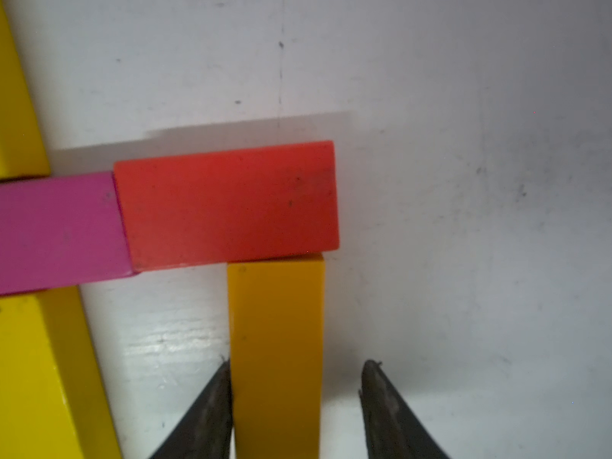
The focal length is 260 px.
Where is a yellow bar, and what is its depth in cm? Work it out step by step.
Location: (275, 290)
Edge pixels: (230, 357), (322, 357)
Size in the image = 322 - 230 = 92 px
Actual size ≈ 2.7 cm
Depth = focal length × actual size / size in the image = 260 × 2.7 / 92 = 7.6 cm
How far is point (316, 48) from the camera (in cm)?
7.6
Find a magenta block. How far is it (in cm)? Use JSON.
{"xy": [31, 235], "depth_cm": 6.7}
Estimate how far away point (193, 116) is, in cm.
7.7
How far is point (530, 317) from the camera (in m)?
0.100
